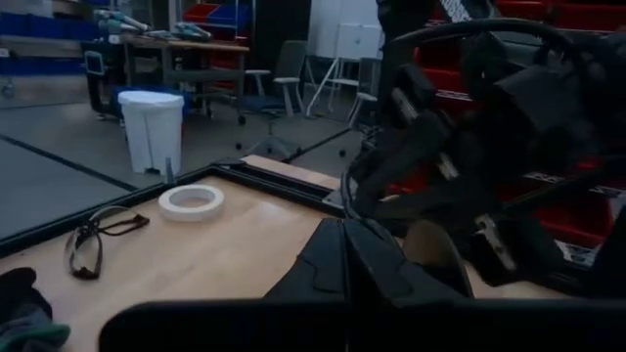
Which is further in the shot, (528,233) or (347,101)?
(347,101)

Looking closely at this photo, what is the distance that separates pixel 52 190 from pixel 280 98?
195.8 centimetres

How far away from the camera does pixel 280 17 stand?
4204mm

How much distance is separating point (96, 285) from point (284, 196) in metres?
0.354

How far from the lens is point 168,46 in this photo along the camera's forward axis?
3148 mm

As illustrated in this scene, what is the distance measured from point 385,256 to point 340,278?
1.5 cm

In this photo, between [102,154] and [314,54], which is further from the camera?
[314,54]

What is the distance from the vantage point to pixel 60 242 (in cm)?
44.6

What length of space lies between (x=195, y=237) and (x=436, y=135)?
0.406 metres

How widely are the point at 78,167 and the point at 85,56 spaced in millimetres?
1788

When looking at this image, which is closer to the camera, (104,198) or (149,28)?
(104,198)

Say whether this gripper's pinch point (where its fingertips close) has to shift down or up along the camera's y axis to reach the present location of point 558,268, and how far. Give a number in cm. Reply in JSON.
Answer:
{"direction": "down", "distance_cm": 3.9}

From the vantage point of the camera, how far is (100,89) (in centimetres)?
361.5

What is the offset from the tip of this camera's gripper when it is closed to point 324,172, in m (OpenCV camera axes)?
(0.075, -0.076, 2.809)

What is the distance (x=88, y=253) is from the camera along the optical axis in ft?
1.407

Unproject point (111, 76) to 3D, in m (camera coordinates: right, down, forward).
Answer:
(-2.256, -1.129, 3.466)

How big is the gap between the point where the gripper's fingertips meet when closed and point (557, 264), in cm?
18.0

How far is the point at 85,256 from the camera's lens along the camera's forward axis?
0.422m

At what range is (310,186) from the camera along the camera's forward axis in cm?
68.9

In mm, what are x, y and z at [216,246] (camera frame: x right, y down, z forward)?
(-150, 104, 480)

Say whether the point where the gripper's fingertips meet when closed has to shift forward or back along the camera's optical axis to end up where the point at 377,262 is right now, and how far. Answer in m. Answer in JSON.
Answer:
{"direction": "back", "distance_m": 0.037}

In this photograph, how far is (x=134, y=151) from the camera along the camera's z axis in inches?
97.00

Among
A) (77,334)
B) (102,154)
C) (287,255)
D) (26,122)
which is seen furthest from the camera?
(26,122)

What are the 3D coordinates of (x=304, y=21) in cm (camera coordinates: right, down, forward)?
(-14.2, -218.0, 435.1)

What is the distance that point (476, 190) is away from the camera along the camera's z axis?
0.222 meters

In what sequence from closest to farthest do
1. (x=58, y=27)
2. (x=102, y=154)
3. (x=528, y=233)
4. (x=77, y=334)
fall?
1. (x=528, y=233)
2. (x=77, y=334)
3. (x=102, y=154)
4. (x=58, y=27)

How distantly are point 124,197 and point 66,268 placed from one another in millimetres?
179
